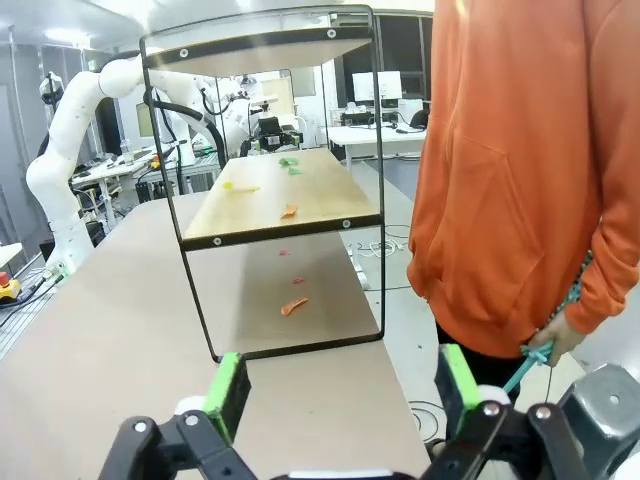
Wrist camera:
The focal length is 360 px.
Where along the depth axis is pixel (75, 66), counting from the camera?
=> That's 320.4 cm.
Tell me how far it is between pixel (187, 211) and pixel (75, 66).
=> Close to 380.8 cm.
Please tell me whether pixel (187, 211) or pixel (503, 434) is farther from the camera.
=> Pixel (187, 211) is the more distant one.
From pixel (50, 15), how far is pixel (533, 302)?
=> Close to 381.9 cm.
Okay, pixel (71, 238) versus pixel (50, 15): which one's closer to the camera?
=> Looks like pixel (71, 238).
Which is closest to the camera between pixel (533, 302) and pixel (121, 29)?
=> The nearer one is pixel (533, 302).
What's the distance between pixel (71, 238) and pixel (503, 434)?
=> About 118.4 cm.
